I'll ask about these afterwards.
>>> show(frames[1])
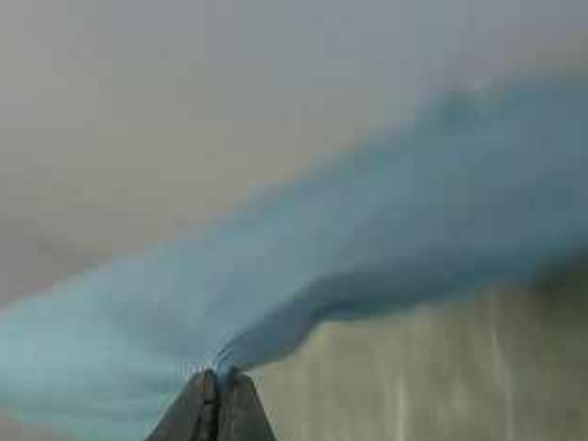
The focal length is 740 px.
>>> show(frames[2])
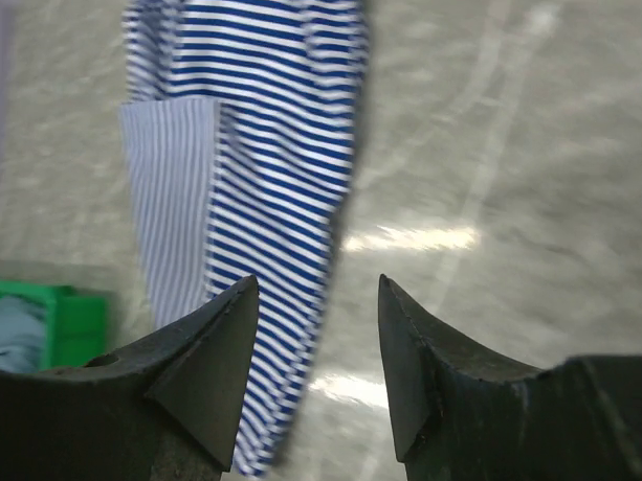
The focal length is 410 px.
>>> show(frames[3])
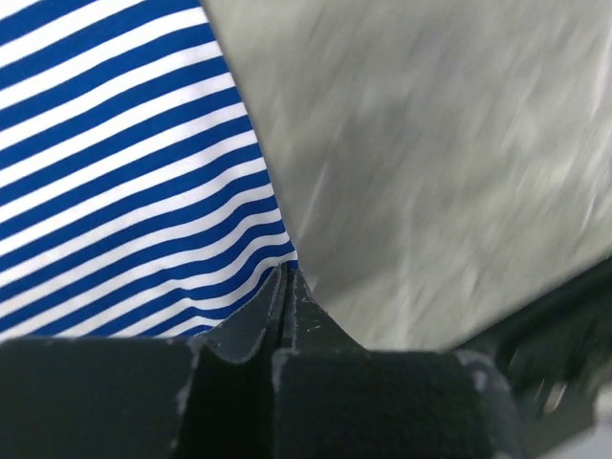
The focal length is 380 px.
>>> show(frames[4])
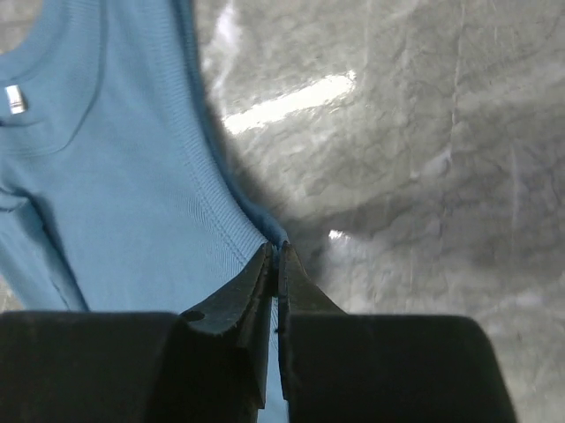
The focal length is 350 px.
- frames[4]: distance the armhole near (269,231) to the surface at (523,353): 4.9 inches
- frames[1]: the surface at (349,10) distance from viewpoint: 21.1 inches
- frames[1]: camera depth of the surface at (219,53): 23.6 inches
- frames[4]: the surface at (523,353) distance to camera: 5.8 inches
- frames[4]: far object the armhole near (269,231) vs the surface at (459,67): the armhole near (269,231)
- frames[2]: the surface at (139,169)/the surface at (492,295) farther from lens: the surface at (139,169)
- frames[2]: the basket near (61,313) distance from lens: 15.7 inches
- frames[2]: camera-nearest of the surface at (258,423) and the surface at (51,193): the surface at (258,423)
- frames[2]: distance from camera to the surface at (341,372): 11.5 inches
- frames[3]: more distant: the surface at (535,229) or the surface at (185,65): the surface at (535,229)
